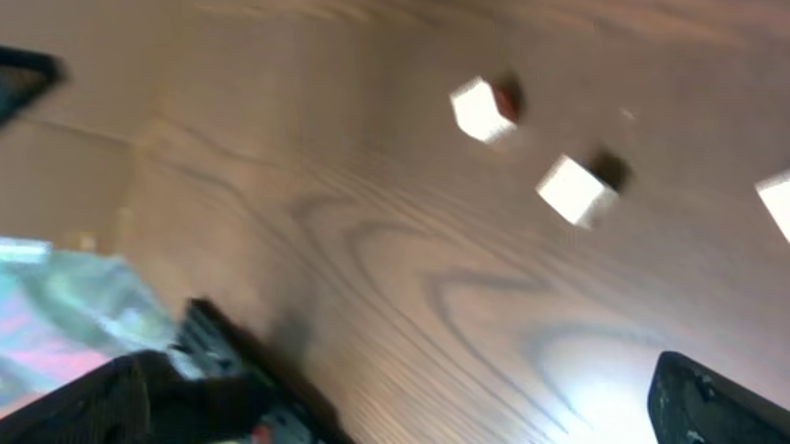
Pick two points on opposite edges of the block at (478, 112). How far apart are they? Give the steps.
True size ≈ 4.5 cm
Edge pixels: (459, 125), (508, 95)
Size in the image = √((508 - 459)² + (125 - 95)²) = 57 px
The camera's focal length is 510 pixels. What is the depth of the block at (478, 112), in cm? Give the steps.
Depth = focal length · true size / size in the image = 510 · 4.5 / 57 = 40.3 cm
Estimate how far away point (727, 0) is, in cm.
30.0
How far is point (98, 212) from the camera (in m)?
0.938
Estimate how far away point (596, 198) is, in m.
0.309
